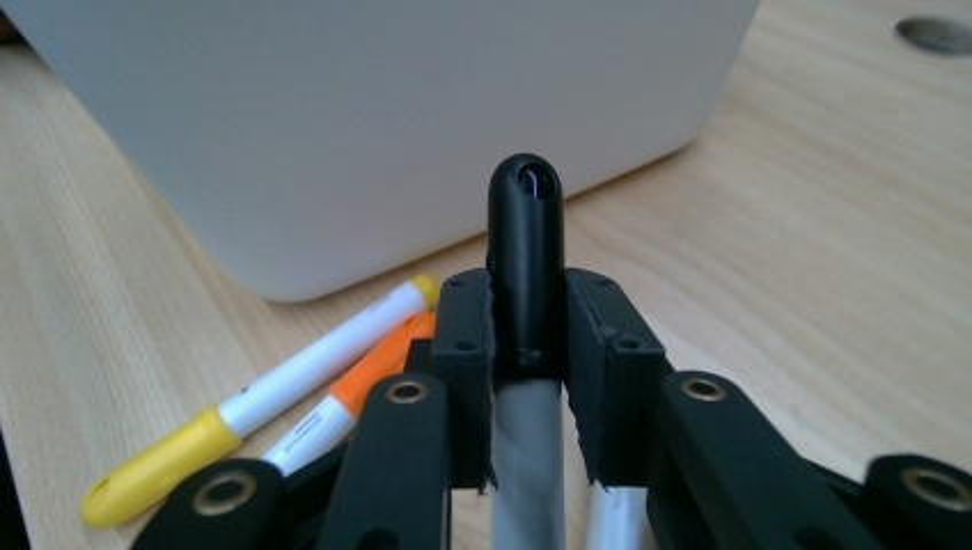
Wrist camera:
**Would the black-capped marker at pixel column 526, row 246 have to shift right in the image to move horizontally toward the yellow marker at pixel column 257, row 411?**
no

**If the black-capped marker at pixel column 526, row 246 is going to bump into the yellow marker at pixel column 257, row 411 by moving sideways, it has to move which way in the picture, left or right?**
left

